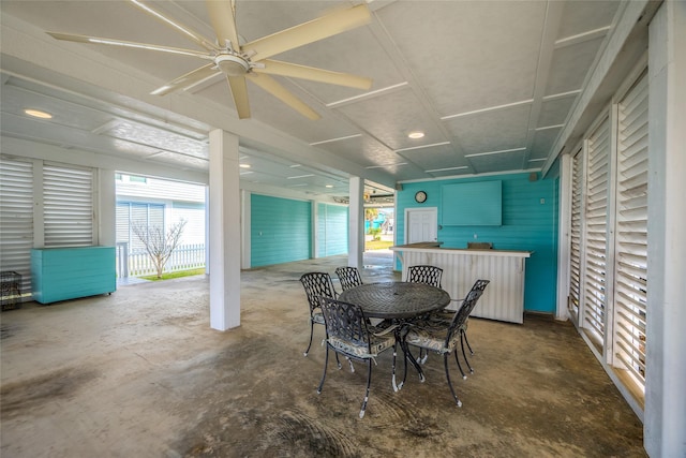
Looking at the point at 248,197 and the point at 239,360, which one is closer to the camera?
the point at 239,360

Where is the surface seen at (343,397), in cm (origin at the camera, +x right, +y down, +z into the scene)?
(0, 134, 223)

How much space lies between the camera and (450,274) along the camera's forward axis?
433 cm

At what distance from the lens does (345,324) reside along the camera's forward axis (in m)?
2.14

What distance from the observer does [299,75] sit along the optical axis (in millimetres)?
1726

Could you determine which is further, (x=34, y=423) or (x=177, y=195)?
(x=177, y=195)

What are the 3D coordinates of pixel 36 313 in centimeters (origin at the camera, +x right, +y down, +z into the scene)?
(-462, 128, 423)

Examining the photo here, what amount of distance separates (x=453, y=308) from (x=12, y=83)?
5.58m

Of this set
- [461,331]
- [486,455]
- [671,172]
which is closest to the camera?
[671,172]

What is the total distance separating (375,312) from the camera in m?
2.24

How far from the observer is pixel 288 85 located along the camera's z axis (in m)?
2.65

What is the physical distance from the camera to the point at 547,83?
2559mm

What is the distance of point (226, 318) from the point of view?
357 cm

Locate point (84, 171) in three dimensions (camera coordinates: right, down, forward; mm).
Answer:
(-4966, -1110, 5375)

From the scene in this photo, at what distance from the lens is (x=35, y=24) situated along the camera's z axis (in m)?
1.99

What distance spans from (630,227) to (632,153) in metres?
0.55

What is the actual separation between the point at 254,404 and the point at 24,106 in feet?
14.0

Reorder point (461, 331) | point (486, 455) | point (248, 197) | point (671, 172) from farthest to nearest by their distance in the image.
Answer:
point (248, 197), point (461, 331), point (486, 455), point (671, 172)

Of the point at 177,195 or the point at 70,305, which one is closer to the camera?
the point at 70,305

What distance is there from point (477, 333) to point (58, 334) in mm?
5271

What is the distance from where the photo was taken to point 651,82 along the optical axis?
60.8 inches

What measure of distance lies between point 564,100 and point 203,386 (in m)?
4.39

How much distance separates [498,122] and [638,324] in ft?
8.42
